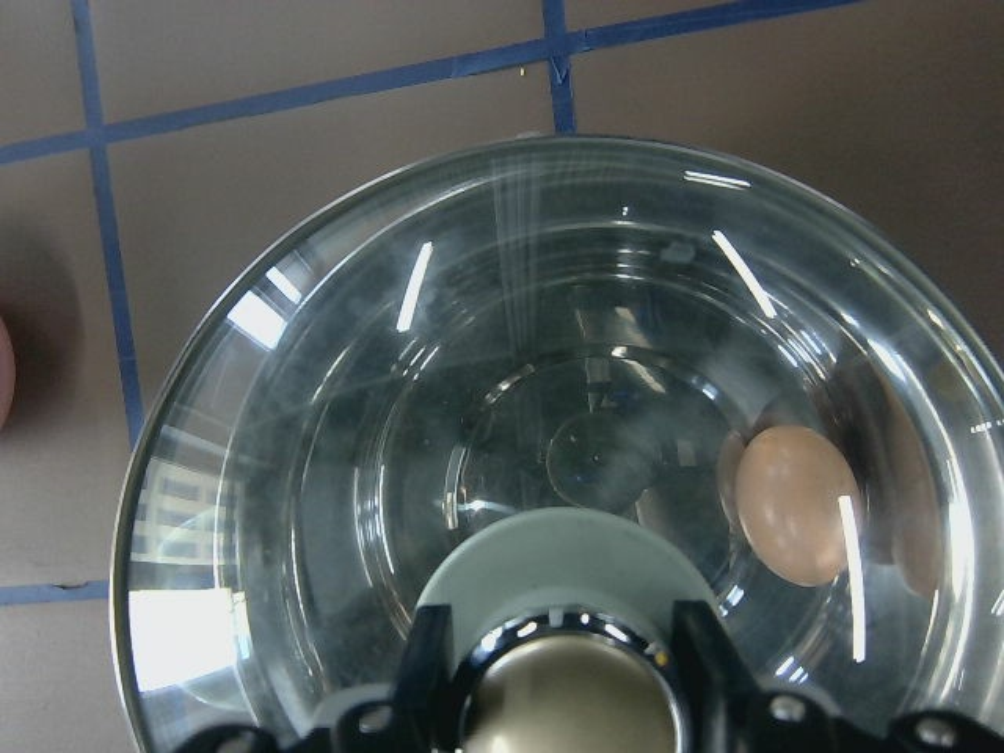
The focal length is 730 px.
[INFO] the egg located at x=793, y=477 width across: 4.2 centimetres.
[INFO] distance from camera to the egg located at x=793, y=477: 25.7 centimetres.
